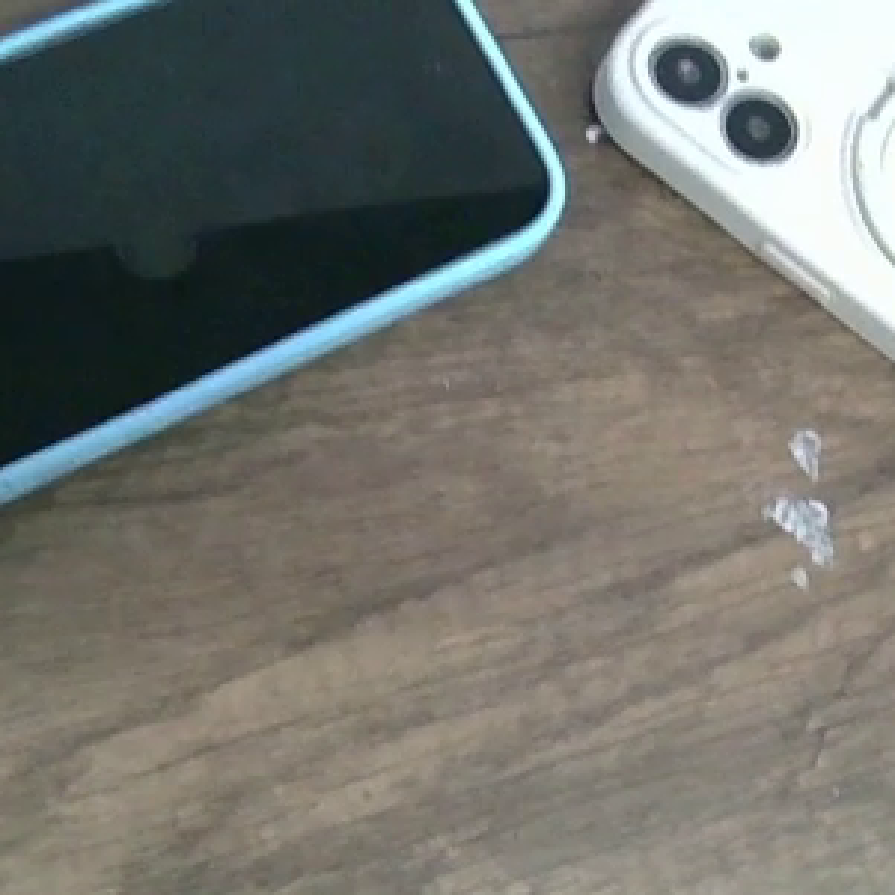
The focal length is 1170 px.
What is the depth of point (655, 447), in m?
0.227
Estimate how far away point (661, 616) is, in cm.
22.0
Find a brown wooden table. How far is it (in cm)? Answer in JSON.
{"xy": [382, 735], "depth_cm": 20.8}
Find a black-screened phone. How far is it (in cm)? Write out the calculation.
Position in the image: (126, 227)
Endpoints: (27, 27), (201, 409)
Apparent span = sqrt((201 - 27)^2 + (409 - 27)^2) = 420 px
Actual span: about 7.8 cm
Depth = focal length * actual span / apparent span = 1170 * 7.8 / 420 = 21.7 cm
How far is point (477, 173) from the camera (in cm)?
22.0
